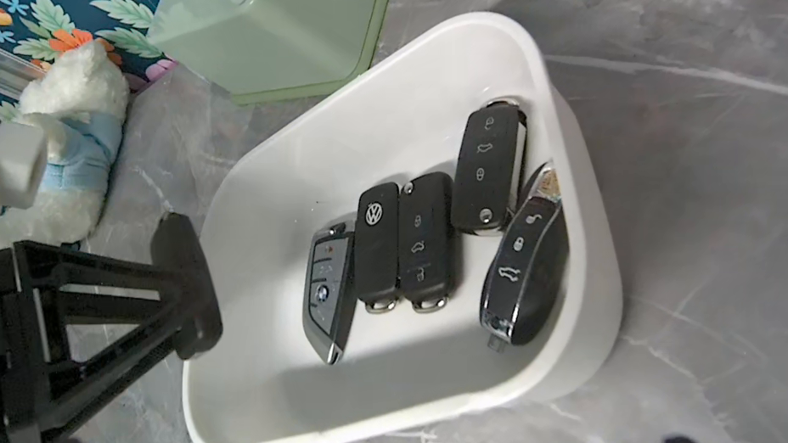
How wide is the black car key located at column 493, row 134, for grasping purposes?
Edge to edge, the black car key located at column 493, row 134 spans 0.032 meters.
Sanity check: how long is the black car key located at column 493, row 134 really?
The estimated length of the black car key located at column 493, row 134 is 0.064 meters.
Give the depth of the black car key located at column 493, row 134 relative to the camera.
The camera sees the black car key located at column 493, row 134 at a depth of 0.288 meters.
